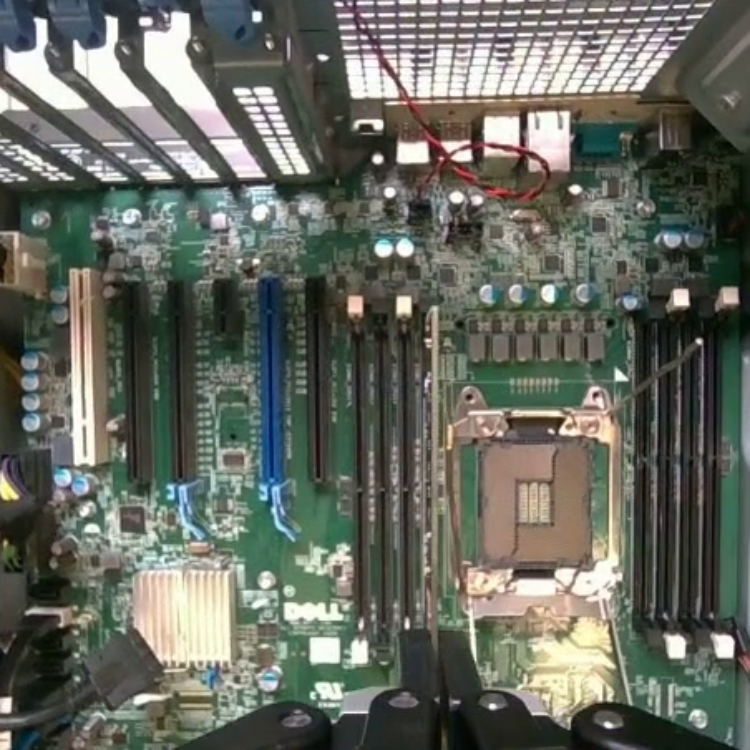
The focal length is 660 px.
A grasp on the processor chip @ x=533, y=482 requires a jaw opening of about 0.05 m.
